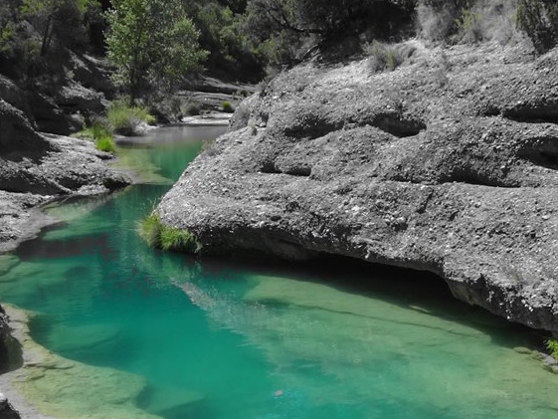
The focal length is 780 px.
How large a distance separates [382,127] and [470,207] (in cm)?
431

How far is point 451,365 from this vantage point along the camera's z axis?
1365 centimetres

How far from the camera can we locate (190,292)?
63.2 feet

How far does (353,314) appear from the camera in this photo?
55.3 ft

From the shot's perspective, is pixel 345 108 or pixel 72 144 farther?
pixel 72 144

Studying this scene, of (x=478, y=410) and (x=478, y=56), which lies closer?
(x=478, y=410)

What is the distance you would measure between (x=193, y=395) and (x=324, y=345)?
3004 mm

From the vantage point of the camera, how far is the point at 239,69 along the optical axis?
77.3m

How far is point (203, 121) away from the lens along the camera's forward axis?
58177 mm

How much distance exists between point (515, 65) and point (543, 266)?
5613mm

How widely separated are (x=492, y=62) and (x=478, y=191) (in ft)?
12.3

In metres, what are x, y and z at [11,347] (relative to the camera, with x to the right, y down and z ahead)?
(-5.07, 2.64, 15.59)

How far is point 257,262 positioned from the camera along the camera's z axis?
2106 centimetres

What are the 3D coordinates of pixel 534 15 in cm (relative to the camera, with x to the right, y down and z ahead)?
(575, -437, 1706)

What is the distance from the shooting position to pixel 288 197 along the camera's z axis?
1976 cm

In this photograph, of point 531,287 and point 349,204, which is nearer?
point 531,287

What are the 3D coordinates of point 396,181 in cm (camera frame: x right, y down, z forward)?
(270, -64, 1775)

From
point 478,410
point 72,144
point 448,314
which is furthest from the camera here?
point 72,144

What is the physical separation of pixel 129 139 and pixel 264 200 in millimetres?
28195

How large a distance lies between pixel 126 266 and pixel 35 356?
6.36 metres

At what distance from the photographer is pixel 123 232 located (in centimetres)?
2494

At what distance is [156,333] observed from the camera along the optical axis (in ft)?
54.1

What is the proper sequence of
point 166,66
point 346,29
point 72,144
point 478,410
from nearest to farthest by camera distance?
1. point 478,410
2. point 346,29
3. point 72,144
4. point 166,66
